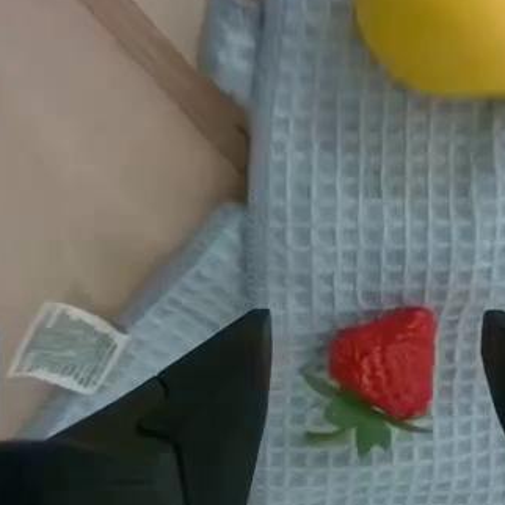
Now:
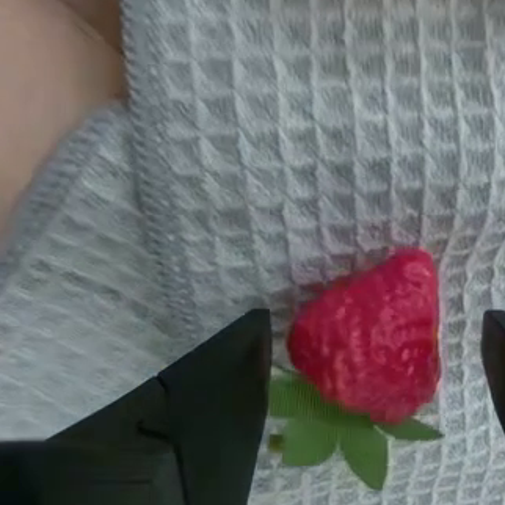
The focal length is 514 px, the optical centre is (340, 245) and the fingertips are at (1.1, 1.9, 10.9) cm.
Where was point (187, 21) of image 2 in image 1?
[286, 159]
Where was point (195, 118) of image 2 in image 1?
[285, 216]
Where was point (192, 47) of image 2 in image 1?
[287, 175]
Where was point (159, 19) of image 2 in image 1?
[270, 157]
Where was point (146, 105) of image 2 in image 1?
[257, 207]
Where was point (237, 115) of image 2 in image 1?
[311, 217]
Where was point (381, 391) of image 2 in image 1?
[392, 389]
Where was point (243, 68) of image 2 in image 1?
[317, 189]
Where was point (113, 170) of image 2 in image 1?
[231, 244]
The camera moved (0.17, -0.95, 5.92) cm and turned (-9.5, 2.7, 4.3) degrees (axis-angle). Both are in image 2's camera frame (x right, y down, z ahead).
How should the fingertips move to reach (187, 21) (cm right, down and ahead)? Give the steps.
Match in image 1: (286, 159)
Lens distortion: small
Corrected for the turn = (286, 159) rotated by (9.5, -2.7, -4.3) degrees = (249, 73)
Disparity in x = 249 - 187 = 62 px
Pixels from centre = 249 - 340 = -91 px
Depth = (focal length * move right - pixels from centre * move ahead) / disparity = (514 * 0.17 - (-91) * 5.92) / 62 = (87.38 - (-538.72)) / 62 = 626.1 / 62 = 10.1 cm
Right of the camera = (x - centre x) * depth / focal length = (187 - 340) * 10.1 / 514 = -3.0 cm
Down from the camera = (y - centre y) * depth / focal length = (21 - 245) * 10.1 / 514 = -4.4 cm
From the fingertips = (right, down, depth) - fingertips = (-3.0, -4.4, 10.1) - (1.1, 1.9, 10.9) = (-4.1, -6.3, -0.8) cm
Between the fingers? no
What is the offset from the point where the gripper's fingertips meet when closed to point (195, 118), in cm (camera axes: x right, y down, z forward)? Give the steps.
Match in image 1: (285, 216)
Lens distortion: small
Corrected for the turn = (285, 216) rotated by (9.5, -2.7, -4.3) degrees = (253, 134)
Disparity in x = 253 - 195 = 58 px
Pixels from centre = 253 - 340 = -87 px
Depth = (focal length * move right - pixels from centre * move ahead) / disparity = (514 * 0.17 - (-87) * 5.92) / 58 = (87.38 - (-515.04)) / 58 = 602.42 / 58 = 10.4 cm
Right of the camera = (x - centre x) * depth / focal length = (195 - 340) * 10.4 / 514 = -2.9 cm
Down from the camera = (y - centre y) * depth / focal length = (118 - 245) * 10.4 / 514 = -2.6 cm
From the fingertips = (right, down, depth) - fingertips = (-2.9, -2.6, 10.4) - (1.1, 1.9, 10.9) = (-4.0, -4.5, -0.5) cm
Between the fingers? no
